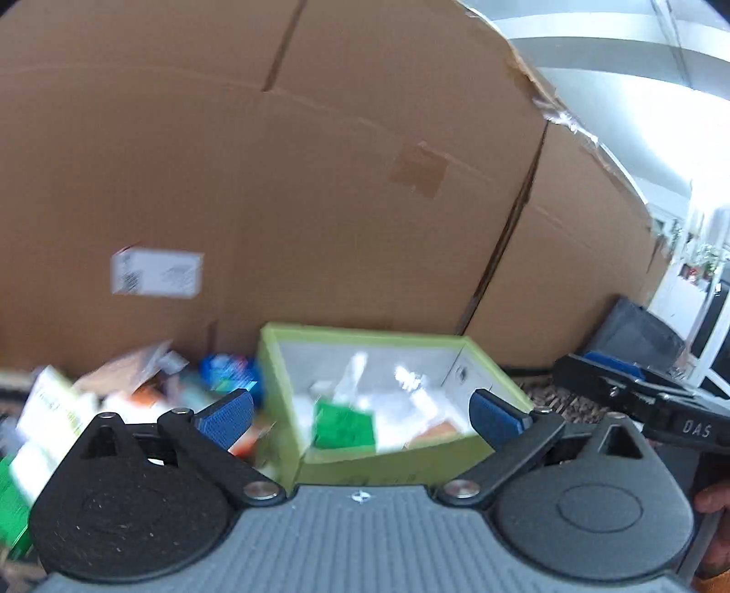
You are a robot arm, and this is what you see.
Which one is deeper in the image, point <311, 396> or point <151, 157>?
It's point <311, 396>.

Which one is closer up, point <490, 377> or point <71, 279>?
Point <71, 279> is closer.

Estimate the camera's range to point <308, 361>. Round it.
I'd say 13 in.

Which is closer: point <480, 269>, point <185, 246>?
Point <185, 246>.

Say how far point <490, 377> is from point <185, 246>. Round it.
About 14 in, straight-line.

